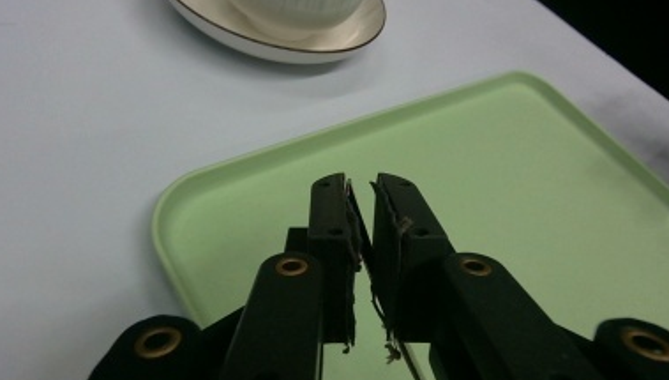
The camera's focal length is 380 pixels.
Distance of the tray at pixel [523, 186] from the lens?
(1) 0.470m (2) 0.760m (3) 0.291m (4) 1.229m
(3)
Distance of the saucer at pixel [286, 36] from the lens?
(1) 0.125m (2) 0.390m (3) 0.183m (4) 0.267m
(4)
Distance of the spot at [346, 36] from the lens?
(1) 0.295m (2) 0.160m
(1)
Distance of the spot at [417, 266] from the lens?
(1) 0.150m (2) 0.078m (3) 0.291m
(2)
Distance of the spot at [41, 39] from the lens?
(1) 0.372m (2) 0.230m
(2)
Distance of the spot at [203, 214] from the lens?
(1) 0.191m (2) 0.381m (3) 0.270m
(1)
